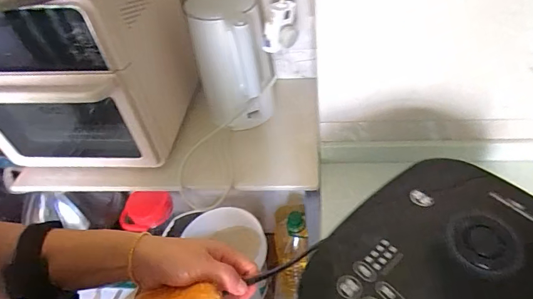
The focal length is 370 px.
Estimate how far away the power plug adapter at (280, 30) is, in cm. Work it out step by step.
Endpoints: (278, 1), (277, 52)
Actual size ≈ 9.6 cm
Size in the image = sqrt((278 - 277)^2 + (52 - 1)^2) = 51 px
Distance = focal length * actual size / size in the image = 370 * 9.6 / 51 = 69.6 cm
